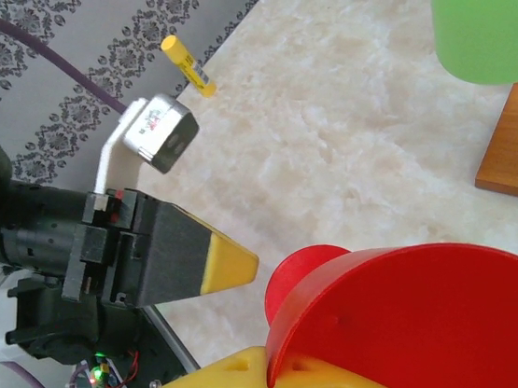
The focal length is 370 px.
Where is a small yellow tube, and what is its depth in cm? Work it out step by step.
Position in the image: (172, 46)
Endpoints: (165, 38), (212, 95)
Size in pixels = √((212 − 165)² + (95 − 38)²) = 74 px
True size ≈ 10.7 cm
Distance = focal length × true size ÷ size in pixels = 370 × 10.7 ÷ 74 = 53.5 cm
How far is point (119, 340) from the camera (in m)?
0.430
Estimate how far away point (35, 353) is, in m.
0.354
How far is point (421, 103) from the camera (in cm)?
41.8
